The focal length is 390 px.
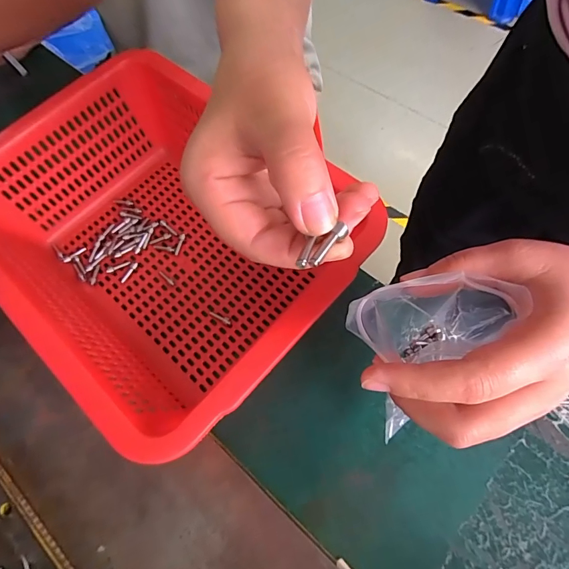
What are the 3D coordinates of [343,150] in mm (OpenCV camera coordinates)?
(199, -448, 1304)

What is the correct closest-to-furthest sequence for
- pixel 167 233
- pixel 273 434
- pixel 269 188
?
pixel 269 188 < pixel 273 434 < pixel 167 233

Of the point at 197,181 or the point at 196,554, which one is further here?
the point at 196,554

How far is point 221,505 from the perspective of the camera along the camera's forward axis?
273 mm

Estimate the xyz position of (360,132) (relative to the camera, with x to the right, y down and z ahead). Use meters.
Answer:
(0.262, -0.519, 1.327)

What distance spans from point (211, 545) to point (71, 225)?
0.313 metres

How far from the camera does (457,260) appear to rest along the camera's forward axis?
0.190 meters

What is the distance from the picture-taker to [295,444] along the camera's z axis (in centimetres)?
31.7

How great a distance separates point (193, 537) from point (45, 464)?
0.126 m

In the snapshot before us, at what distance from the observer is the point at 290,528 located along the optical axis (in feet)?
0.877

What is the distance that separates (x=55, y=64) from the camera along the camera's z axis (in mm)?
517

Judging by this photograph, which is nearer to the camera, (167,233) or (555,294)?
(555,294)

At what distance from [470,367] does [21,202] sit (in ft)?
1.272

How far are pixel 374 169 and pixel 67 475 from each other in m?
1.202

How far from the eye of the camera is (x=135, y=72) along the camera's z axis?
35.9 centimetres

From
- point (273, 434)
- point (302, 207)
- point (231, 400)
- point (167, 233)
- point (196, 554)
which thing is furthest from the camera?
point (167, 233)

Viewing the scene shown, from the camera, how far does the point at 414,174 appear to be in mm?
1252

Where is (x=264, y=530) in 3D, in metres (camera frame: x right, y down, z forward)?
(-0.013, 0.166, 0.265)

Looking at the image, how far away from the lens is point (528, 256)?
0.177 m

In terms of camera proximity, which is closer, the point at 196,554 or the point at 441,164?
the point at 196,554

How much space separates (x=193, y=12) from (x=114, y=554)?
1.928 feet

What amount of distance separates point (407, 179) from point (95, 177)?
1.058 m

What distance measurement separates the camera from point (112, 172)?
0.404m
